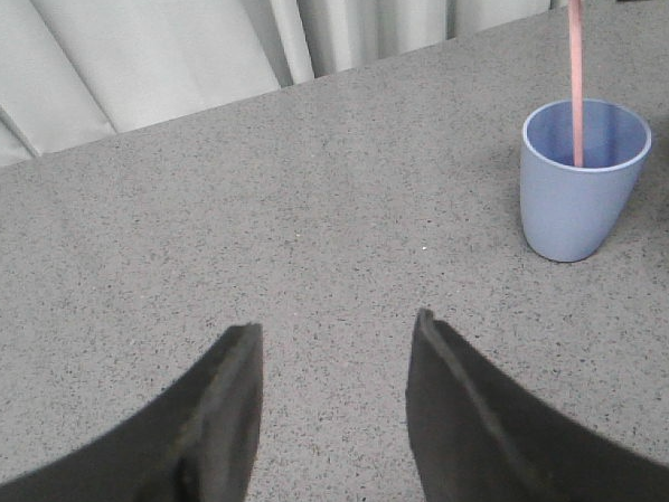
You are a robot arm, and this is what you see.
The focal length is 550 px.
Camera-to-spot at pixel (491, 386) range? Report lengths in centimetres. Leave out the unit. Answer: 8.7
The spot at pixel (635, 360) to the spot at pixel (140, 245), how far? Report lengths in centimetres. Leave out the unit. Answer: 40.8
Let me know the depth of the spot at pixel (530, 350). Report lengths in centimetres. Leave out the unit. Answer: 38.1
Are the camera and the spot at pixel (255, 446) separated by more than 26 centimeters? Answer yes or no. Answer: No
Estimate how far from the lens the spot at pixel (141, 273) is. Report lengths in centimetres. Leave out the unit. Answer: 48.2
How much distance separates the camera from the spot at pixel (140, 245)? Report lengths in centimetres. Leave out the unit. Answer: 50.5
